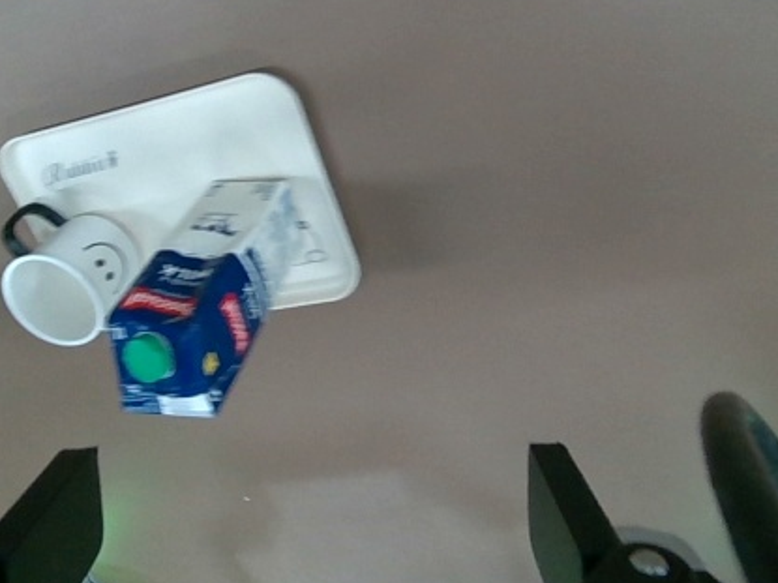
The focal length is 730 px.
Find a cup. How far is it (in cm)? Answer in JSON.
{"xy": [64, 284], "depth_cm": 66.8}
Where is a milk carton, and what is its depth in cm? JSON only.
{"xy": [184, 328], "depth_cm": 46.5}
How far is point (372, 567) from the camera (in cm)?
84.1
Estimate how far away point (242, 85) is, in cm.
58.6
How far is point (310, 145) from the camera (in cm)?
59.9
